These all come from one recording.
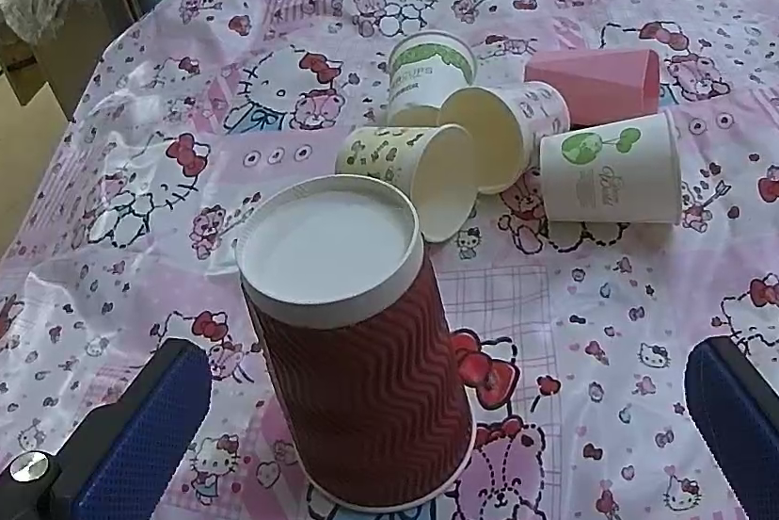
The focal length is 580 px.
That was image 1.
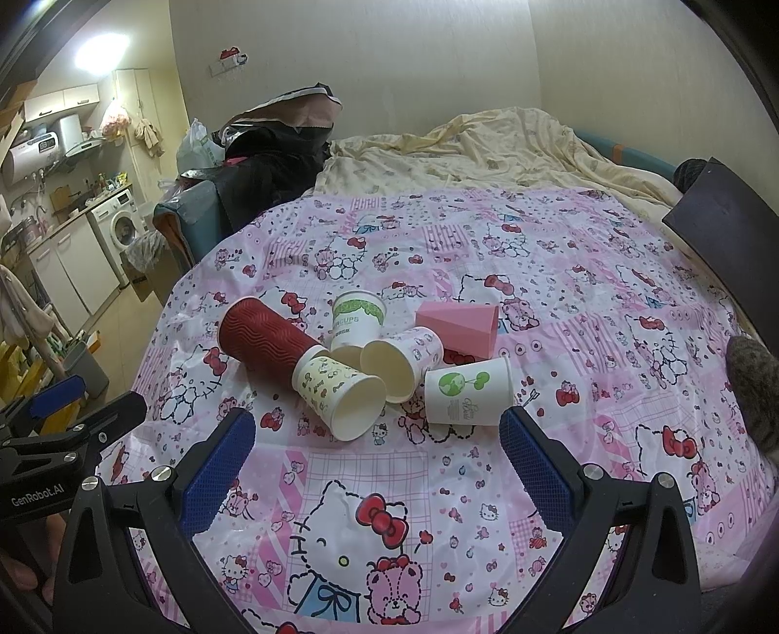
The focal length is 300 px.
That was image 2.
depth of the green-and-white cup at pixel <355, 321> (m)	0.34
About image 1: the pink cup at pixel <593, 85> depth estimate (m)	0.40
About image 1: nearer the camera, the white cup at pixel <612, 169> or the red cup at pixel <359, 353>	red cup
